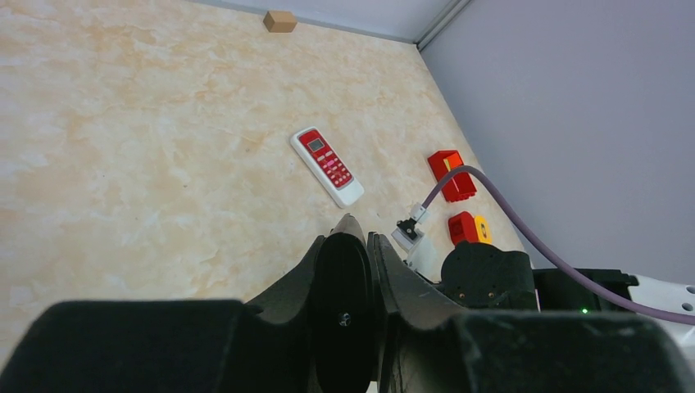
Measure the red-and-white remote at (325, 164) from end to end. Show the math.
Actual size ~ 13.3 cm
Edge pixels: (299, 131), (354, 201)
Size in pixels = sqrt((354 - 299)**2 + (201 - 131)**2) = 89 px
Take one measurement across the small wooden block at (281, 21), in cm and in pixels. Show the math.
Actual size ~ 5.8 cm
Edge pixels: (263, 21), (297, 21)
Size in pixels = 297 - 263 = 34 px
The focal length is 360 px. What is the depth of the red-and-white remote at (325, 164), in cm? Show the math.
Depth = focal length * actual size / size in pixels = 360 * 13.3 / 89 = 53.8 cm
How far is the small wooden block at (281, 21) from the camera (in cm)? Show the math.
Depth = focal length * actual size / size in pixels = 360 * 5.8 / 34 = 61.4 cm
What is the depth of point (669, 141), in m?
0.622
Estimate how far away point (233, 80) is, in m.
0.520
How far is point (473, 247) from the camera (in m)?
0.302
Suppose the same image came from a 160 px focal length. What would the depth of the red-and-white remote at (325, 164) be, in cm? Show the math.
Depth = focal length * actual size / size in pixels = 160 * 13.3 / 89 = 23.9 cm
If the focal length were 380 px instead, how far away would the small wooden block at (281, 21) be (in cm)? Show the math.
Depth = focal length * actual size / size in pixels = 380 * 5.8 / 34 = 64.8 cm
